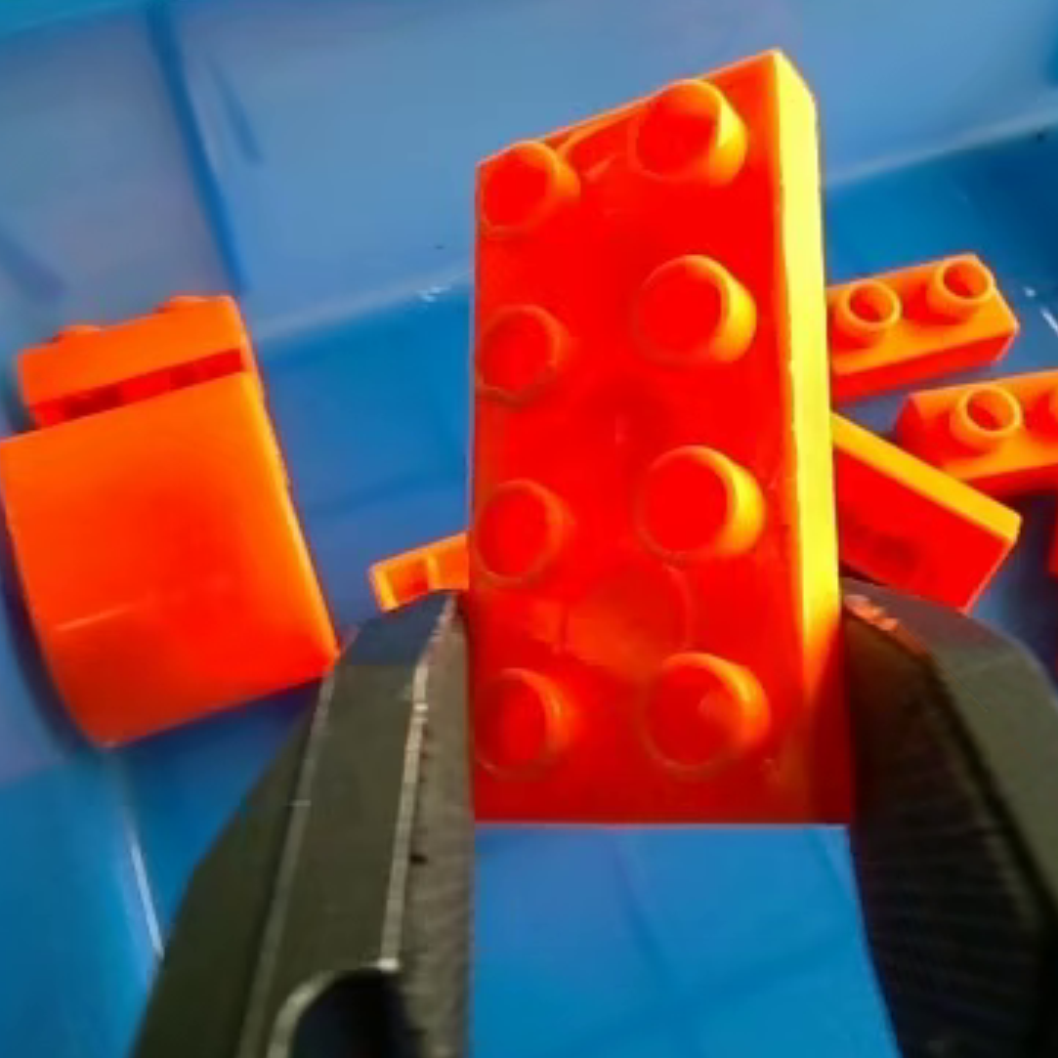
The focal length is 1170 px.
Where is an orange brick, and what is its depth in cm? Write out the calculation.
Pixel: (666, 429)
Endpoints: (635, 102), (661, 823)
Span in the image = √((661 − 635)² + (823 − 102)²) = 721 px
Real span ≈ 5.7 cm
Depth = focal length × real span / span in the image = 1170 × 5.7 / 721 = 9.2 cm
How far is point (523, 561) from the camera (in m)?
0.091
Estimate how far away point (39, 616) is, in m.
0.127
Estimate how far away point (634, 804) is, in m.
0.086
